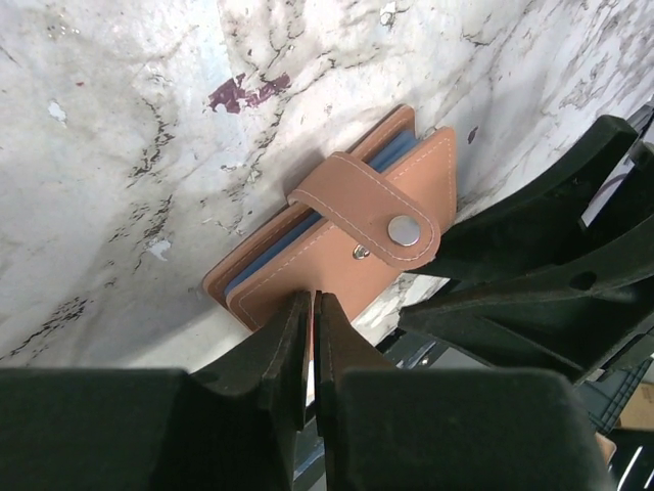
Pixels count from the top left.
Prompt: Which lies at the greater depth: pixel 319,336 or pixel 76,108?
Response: Pixel 319,336

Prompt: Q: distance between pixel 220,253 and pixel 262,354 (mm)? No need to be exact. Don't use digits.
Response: Fifty-four millimetres

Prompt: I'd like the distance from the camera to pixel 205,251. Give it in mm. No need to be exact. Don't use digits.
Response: One hundred twenty-seven millimetres

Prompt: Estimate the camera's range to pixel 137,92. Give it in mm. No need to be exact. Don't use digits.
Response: Eighty-eight millimetres

